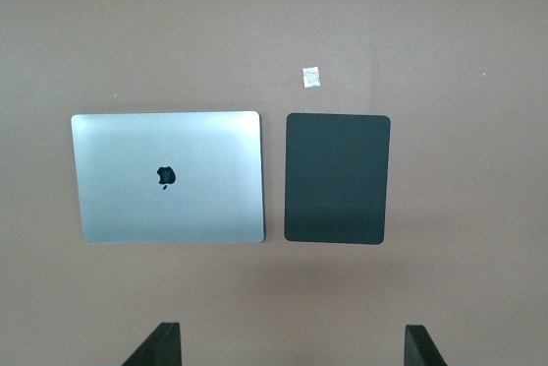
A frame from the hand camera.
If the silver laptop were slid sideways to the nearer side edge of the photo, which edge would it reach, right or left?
left
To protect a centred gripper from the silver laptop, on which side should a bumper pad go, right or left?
left
